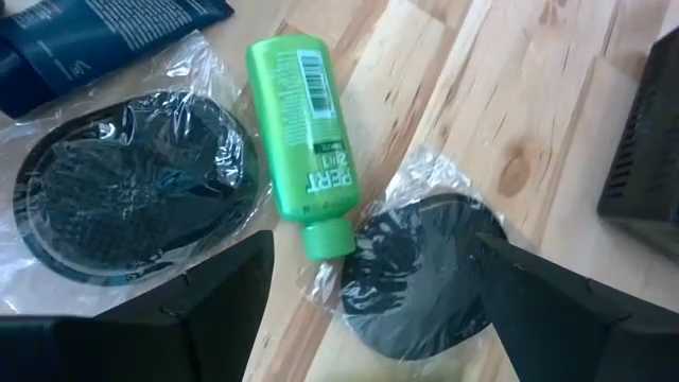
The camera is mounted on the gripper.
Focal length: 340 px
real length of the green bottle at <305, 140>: 9.8 centimetres
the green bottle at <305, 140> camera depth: 14.3 centimetres
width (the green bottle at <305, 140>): 3.6 centimetres
